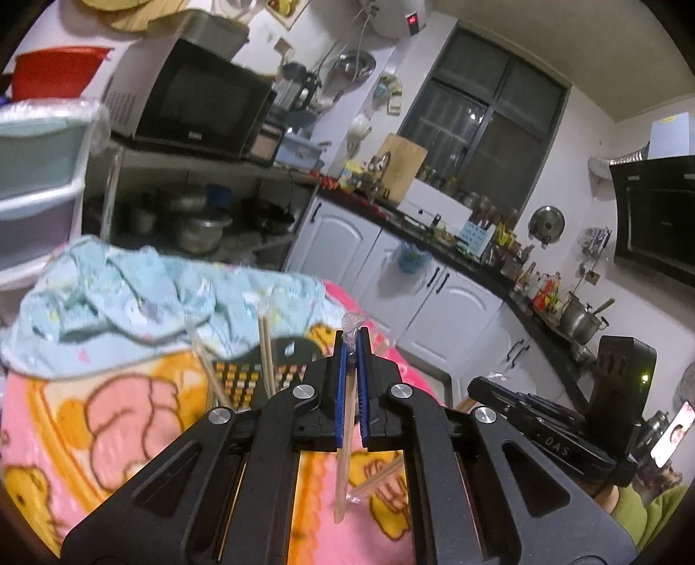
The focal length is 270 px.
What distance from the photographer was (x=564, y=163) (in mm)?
1428

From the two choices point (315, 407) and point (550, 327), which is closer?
point (315, 407)

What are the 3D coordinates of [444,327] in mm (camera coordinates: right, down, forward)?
(566, 294, 1479)

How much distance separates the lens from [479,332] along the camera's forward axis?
142.5 cm

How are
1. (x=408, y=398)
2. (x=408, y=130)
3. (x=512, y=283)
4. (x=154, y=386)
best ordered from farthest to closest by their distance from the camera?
(x=408, y=130)
(x=512, y=283)
(x=154, y=386)
(x=408, y=398)

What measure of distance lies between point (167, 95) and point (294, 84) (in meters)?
0.57

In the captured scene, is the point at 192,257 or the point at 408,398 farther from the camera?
the point at 192,257

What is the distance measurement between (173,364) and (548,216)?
7.196 feet

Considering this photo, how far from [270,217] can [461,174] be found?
144.3cm

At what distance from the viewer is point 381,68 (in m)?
1.40

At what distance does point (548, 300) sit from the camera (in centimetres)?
134.9

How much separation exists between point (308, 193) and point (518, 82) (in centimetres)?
206.1

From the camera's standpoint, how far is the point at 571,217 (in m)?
1.49

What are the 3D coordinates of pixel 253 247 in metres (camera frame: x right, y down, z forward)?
(-0.418, -0.134, 1.143)

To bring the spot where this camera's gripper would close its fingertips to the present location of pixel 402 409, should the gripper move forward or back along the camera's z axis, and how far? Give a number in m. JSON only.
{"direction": "back", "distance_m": 0.061}

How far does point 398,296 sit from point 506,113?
1753 mm

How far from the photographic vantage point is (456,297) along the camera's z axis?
1408 millimetres

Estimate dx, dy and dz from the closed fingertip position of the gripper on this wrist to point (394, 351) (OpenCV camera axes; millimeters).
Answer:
(117, 151, 513)

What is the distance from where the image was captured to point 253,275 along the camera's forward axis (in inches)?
25.16

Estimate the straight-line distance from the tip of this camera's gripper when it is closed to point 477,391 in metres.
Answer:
0.13

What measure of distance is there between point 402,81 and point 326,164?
94.6 centimetres

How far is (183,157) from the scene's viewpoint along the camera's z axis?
0.54m

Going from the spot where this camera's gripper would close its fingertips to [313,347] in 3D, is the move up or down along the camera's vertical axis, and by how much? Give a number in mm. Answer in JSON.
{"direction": "down", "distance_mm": 45}

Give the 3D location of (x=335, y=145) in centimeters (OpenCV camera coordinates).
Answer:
(-7.7, -87.4, 163.1)

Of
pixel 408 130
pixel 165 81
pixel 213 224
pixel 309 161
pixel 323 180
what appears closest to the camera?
pixel 165 81

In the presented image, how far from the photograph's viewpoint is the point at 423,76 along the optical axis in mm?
1586
